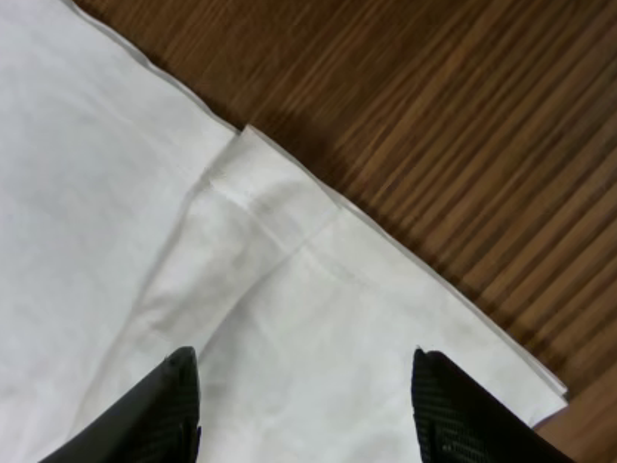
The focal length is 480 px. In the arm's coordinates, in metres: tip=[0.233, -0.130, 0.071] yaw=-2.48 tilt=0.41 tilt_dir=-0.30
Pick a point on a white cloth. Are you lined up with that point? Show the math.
White cloth: at (86, 232)
Where the gripper would land: (372, 270)
Offset right in the picture ≈ -0.123 m
Offset up in the picture ≈ 0.007 m
Picture right, in the arm's axes = (cos(yaw), sin(yaw)) = (cos(-2.48), sin(-2.48)) = (-0.789, -0.614)
Picture up, in the arm's axes = (-sin(yaw), cos(yaw)) = (0.614, -0.789)
Move = offset right × picture right + offset up × picture up = -0.123 × (-0.789, -0.614) + 0.007 × (0.614, -0.789) = (0.101, 0.070) m
New position = tip + move = (0.233, -0.130) + (0.101, 0.070) = (0.334, -0.060) m
Length of the move = √(0.101² + 0.070²) = 0.123 m
Lined up (within 0.02 m)? 0.123 ≥ 0.02, so no
